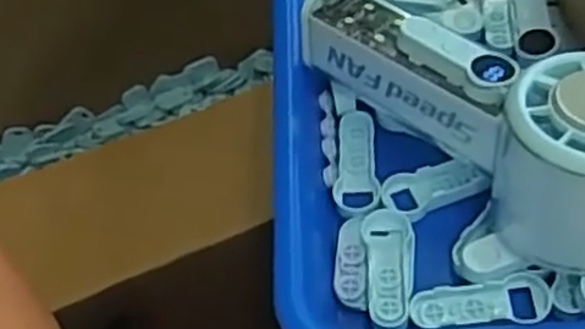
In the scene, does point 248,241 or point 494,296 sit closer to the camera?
point 494,296

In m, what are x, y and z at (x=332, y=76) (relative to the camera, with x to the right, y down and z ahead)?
(0.017, -0.037, 0.355)

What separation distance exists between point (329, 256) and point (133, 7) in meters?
0.598

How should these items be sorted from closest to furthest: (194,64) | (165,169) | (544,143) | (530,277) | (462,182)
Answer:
(544,143), (530,277), (462,182), (165,169), (194,64)

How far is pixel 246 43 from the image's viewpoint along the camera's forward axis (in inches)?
35.79

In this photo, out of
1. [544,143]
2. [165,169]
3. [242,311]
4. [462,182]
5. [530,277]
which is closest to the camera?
[544,143]

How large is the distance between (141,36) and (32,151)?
0.164 metres

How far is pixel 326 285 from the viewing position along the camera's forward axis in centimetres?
32.5

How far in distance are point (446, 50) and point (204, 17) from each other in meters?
0.602

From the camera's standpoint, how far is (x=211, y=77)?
3.027ft

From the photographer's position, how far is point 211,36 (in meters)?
0.902

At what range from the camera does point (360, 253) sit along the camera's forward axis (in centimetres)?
32.7

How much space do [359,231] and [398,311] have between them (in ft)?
0.120

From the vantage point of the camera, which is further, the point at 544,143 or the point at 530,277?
the point at 530,277

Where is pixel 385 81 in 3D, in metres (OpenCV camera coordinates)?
(0.036, -0.032, 0.328)

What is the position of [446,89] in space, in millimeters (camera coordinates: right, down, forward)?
(56, -27, 308)

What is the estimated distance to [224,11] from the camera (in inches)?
34.32

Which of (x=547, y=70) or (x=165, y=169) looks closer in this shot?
(x=547, y=70)

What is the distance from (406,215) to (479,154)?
0.040m

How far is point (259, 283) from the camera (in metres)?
0.524

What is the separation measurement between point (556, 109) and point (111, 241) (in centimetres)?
59.3

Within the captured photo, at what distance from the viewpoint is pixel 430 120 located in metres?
0.321

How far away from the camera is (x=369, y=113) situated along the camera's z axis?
0.366 meters
